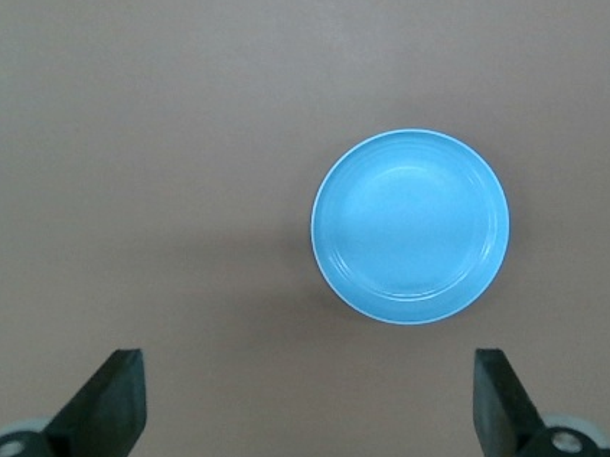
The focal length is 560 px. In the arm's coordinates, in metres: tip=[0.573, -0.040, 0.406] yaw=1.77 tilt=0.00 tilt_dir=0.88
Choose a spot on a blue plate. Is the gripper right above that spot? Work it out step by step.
Blue plate: pixel (410, 208)
Where the gripper would land: (335, 177)
Offset right in the picture ~ 0.075 m
Offset up in the picture ~ -0.034 m
Picture right, in the arm's axes = (cos(yaw), sin(yaw)) = (cos(1.77), sin(1.77)) = (-0.198, 0.980)
Picture up, in the arm's axes = (-sin(yaw), cos(yaw)) = (-0.980, -0.198)
Move = offset right * picture right + offset up * picture up = 0.075 * (-0.198, 0.980) + (-0.034) * (-0.980, -0.198) = (0.018, 0.080) m
New position = tip + move = (0.573, -0.040) + (0.018, 0.080) = (0.591, 0.040) m
Length of the move = sqrt(0.018**2 + 0.080**2) = 0.082 m
Lined up (within 0.02 m)? 0.082 >= 0.02, so no
